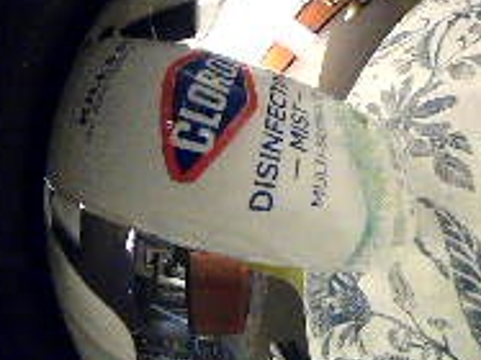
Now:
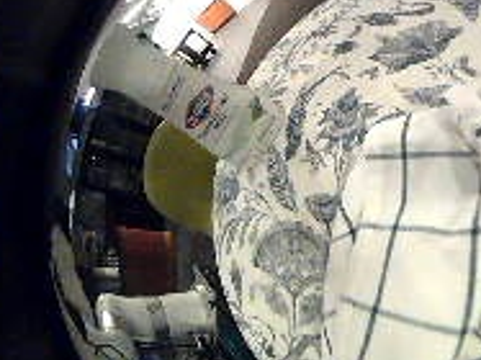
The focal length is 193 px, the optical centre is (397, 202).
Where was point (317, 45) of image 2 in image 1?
out of view
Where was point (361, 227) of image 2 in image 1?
out of view
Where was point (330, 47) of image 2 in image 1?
out of view
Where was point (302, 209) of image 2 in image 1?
out of view
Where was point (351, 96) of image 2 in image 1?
out of view
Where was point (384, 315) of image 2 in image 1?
out of view
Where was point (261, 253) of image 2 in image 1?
out of view
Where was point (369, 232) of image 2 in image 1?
out of view
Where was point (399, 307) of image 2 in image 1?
out of view
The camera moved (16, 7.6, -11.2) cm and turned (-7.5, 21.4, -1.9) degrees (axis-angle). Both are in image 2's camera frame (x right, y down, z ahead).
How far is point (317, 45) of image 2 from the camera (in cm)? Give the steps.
In image 1: out of view, so can't triangulate
Depth by eye ~ 23.6 cm
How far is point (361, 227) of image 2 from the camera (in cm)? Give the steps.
In image 1: out of view, so can't triangulate
Depth by eye ~ 15.0 cm
